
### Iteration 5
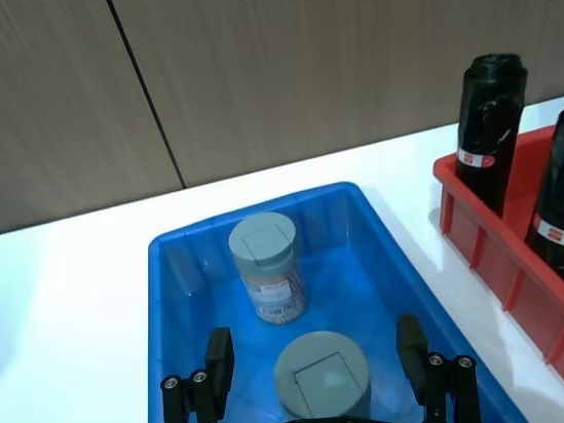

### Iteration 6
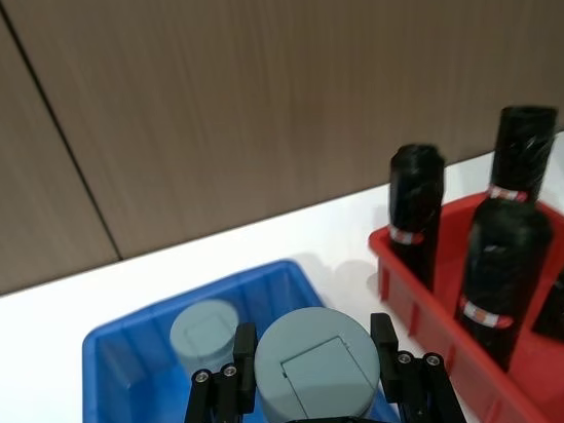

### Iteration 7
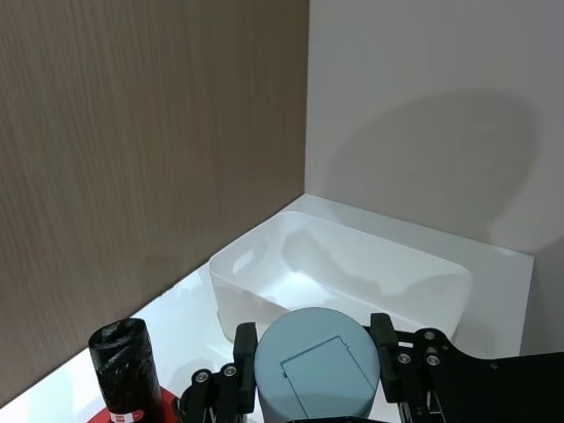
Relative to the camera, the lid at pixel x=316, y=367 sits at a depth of 166 millimeters.
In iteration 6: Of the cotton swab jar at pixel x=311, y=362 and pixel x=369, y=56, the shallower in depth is the cotton swab jar at pixel x=311, y=362.
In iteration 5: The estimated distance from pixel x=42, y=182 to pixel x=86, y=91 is 126 millimeters.
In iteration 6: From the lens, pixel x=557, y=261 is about 377 millimeters away.
